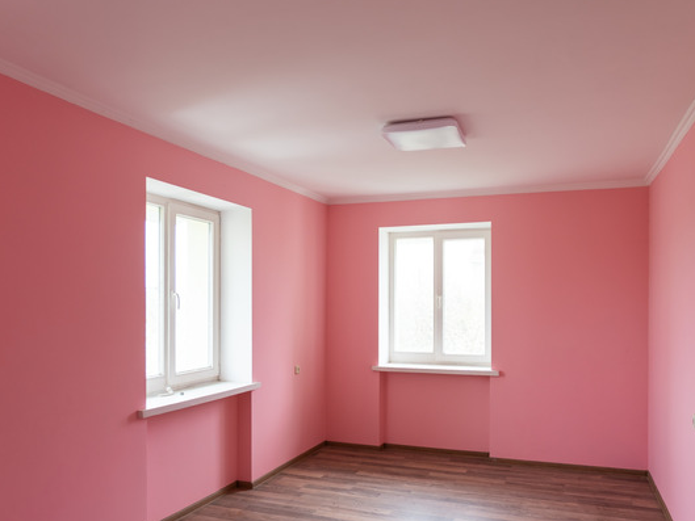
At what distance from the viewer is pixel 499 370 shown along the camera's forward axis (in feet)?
16.7

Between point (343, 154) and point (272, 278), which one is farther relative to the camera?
point (272, 278)

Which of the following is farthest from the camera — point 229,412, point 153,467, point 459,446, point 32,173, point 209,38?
point 459,446

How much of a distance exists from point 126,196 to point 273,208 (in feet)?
5.56

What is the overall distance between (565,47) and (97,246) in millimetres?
2516

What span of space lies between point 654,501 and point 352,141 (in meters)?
3.45

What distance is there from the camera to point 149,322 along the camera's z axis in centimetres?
380

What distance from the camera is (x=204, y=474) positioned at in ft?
13.4

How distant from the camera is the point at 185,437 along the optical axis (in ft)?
12.7

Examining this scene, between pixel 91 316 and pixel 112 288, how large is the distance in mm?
209

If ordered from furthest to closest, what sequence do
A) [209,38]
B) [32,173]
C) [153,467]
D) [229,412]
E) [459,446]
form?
[459,446], [229,412], [153,467], [32,173], [209,38]

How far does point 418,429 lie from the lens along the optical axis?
216 inches

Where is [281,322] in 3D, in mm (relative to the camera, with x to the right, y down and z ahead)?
(-578, 547, 4912)

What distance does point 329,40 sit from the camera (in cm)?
222

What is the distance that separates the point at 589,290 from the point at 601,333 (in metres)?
0.39

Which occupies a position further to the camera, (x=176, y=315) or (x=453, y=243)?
(x=453, y=243)

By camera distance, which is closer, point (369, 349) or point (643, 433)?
point (643, 433)

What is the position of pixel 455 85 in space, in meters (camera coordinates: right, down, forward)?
(0.53, -0.86, 2.68)

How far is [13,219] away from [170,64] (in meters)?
1.00

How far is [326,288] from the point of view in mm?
5819

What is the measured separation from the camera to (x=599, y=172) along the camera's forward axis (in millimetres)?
4442

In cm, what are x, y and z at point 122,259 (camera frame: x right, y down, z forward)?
(-128, -1, 320)

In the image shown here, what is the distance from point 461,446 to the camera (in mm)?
5296
